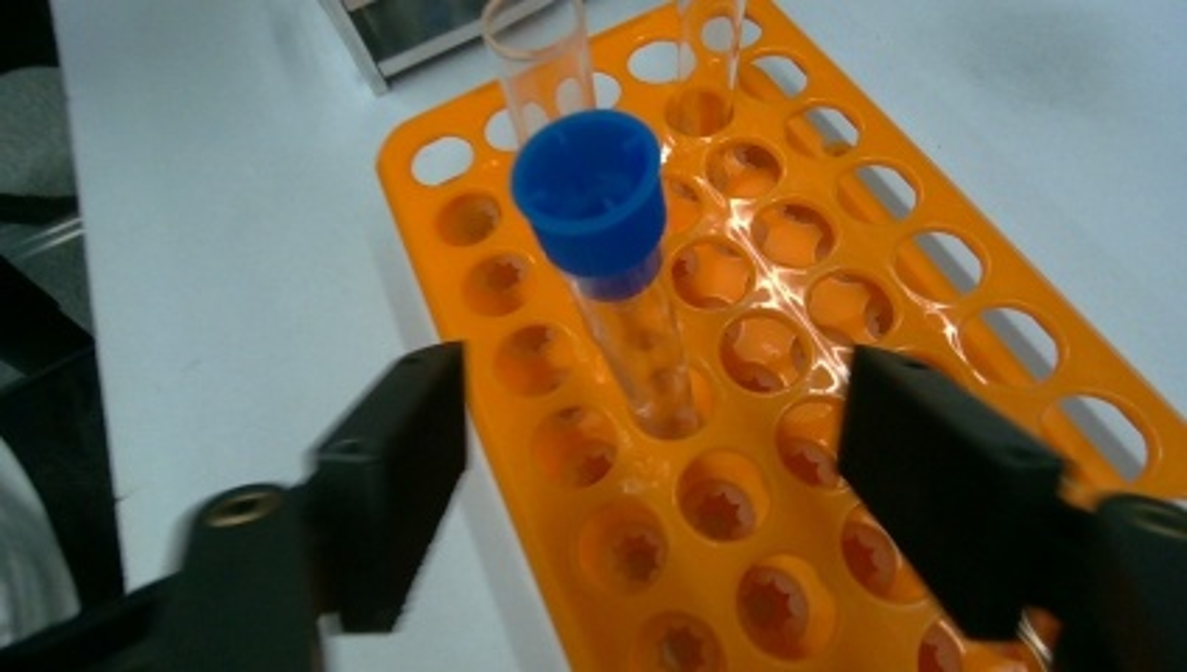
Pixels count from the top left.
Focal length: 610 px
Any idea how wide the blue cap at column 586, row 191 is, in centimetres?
1.5 cm
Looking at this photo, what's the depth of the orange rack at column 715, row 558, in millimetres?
115 mm
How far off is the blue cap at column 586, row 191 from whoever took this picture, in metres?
0.065 m
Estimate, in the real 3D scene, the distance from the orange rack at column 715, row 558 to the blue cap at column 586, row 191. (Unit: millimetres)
80 mm
